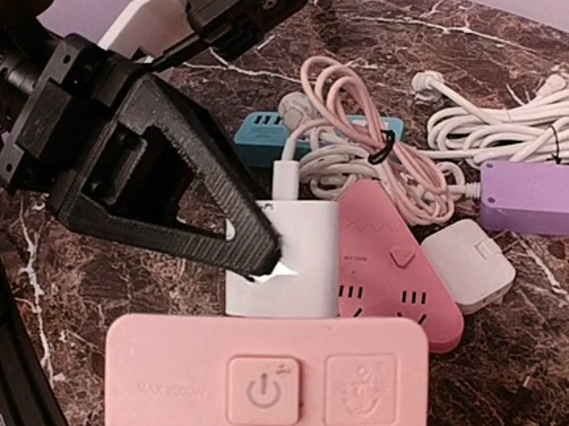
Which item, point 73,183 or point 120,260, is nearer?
point 73,183

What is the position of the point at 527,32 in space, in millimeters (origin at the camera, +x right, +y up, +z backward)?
(316, 236, -498)

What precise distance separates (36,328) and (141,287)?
11.9cm

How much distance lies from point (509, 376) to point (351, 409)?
240 millimetres

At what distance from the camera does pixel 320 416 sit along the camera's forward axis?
73mm

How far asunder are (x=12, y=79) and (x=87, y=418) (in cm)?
25.9

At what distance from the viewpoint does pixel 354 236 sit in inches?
12.14

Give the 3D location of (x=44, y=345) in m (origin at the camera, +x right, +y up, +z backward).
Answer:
(-0.219, -0.120, -0.360)

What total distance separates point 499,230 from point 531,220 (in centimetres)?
2.9

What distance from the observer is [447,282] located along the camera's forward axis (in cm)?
29.6

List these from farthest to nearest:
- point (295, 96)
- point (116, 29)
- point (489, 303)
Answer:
point (295, 96)
point (489, 303)
point (116, 29)

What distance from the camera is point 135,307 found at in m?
0.37

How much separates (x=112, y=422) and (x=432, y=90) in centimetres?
41.2

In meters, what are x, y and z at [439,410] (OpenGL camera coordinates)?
(0.099, -0.124, -0.256)

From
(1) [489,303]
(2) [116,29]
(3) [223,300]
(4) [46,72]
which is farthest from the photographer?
(3) [223,300]

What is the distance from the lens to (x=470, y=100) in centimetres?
43.5

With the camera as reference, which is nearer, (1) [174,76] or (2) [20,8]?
(2) [20,8]

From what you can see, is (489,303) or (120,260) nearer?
(489,303)

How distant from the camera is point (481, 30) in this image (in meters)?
0.52

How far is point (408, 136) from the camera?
42.1 centimetres

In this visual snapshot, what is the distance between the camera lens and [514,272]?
0.946ft

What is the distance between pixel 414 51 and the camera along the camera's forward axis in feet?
1.69

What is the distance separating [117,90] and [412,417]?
0.14 meters
